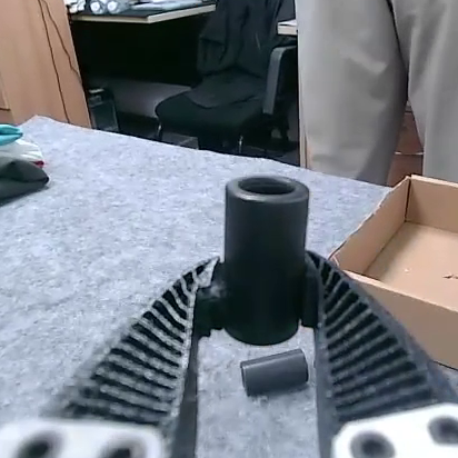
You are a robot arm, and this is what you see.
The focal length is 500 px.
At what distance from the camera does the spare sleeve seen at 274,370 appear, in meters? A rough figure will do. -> 0.26 m
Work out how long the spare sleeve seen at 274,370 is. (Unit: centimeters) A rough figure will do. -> 3 cm
